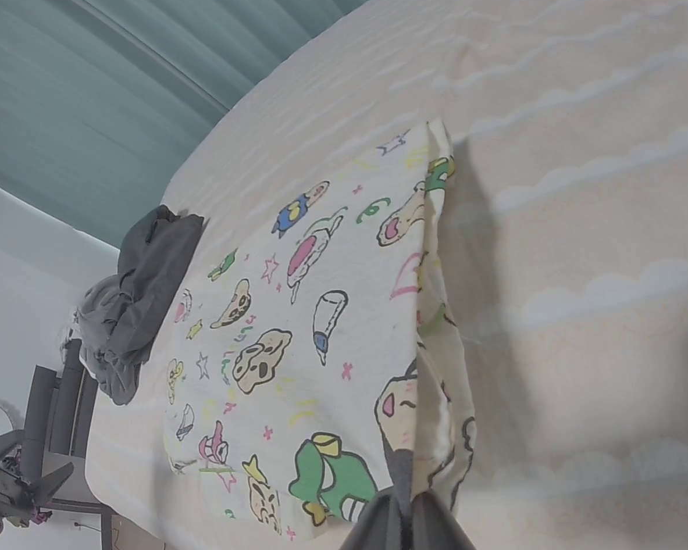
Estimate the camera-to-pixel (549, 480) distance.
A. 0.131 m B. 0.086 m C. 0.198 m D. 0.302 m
B. 0.086 m
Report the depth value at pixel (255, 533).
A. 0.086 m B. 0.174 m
B. 0.174 m
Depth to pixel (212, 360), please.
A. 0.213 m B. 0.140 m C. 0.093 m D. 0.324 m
A. 0.213 m
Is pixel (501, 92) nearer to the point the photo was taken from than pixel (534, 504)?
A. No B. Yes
A. No
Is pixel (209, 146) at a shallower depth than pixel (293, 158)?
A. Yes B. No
B. No
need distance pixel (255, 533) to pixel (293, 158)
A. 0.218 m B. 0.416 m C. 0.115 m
B. 0.416 m
